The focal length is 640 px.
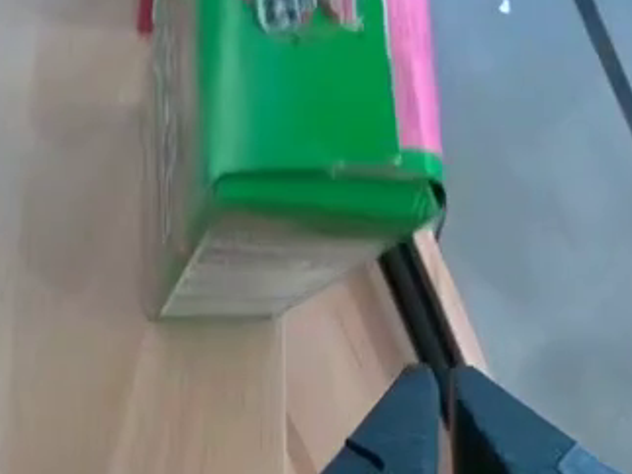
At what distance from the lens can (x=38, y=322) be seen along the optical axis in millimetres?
194

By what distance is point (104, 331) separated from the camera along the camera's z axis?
19.9 centimetres

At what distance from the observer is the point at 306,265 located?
0.137 metres

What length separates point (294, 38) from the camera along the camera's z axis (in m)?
0.101

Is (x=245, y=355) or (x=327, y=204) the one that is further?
(x=245, y=355)

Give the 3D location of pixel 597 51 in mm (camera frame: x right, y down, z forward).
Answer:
(777, -509, 1708)

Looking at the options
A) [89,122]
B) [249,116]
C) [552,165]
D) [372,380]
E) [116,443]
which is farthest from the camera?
[552,165]

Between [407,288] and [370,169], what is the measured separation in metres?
0.298

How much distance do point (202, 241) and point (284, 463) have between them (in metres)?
0.113

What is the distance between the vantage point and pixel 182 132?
0.115m

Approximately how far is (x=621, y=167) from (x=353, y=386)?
59.30 inches

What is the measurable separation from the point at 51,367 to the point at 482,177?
1395 millimetres

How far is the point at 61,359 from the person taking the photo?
0.633 ft

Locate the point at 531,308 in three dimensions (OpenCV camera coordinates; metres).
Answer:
(0.505, 0.167, 1.434)

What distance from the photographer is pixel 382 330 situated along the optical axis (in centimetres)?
38.6

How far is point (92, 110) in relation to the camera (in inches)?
8.53

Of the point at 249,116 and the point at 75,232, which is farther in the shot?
the point at 75,232

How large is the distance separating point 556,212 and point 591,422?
20.12 inches

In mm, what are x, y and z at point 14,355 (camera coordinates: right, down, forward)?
(-85, 34, 190)

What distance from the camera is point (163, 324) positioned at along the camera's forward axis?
20.3 centimetres

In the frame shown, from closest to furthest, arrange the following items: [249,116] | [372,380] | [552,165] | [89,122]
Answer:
[249,116], [89,122], [372,380], [552,165]

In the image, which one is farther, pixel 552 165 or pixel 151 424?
pixel 552 165
